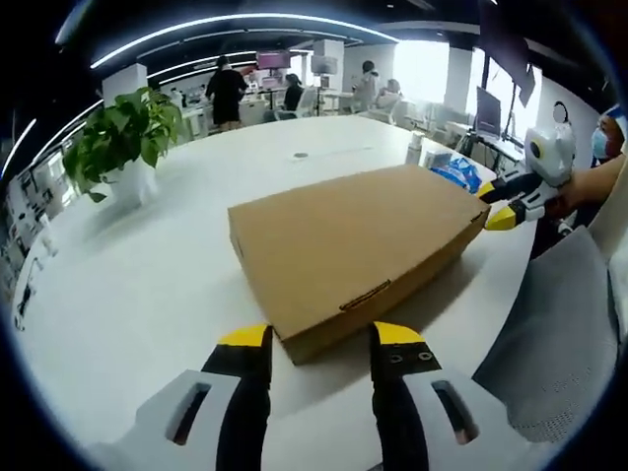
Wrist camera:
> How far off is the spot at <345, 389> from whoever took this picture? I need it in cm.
15.2 cm
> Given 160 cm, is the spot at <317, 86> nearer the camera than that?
no
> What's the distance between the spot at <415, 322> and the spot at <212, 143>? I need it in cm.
91.3 cm
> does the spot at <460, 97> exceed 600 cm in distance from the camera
no
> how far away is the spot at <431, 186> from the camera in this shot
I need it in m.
0.235 m
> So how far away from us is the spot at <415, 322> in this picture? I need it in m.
0.200 m
